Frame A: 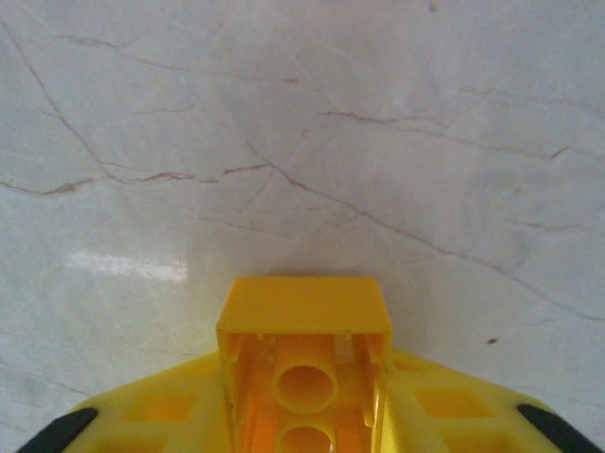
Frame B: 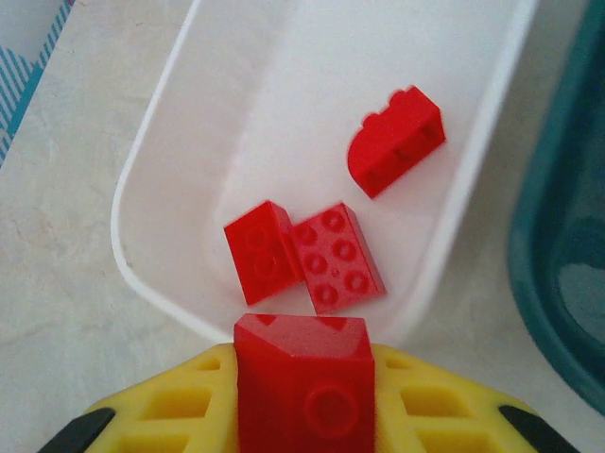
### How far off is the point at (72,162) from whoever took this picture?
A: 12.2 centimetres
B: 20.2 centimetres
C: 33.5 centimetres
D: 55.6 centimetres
C

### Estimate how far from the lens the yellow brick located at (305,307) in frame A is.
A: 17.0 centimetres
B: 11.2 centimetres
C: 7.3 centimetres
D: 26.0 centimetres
C

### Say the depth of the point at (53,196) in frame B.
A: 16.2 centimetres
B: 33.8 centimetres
B

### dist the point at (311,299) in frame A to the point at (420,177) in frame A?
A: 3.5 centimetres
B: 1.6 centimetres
A

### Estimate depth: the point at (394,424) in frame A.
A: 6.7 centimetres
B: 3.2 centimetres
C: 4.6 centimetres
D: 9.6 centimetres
A

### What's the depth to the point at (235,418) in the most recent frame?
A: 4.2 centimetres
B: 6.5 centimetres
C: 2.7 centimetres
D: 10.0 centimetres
B

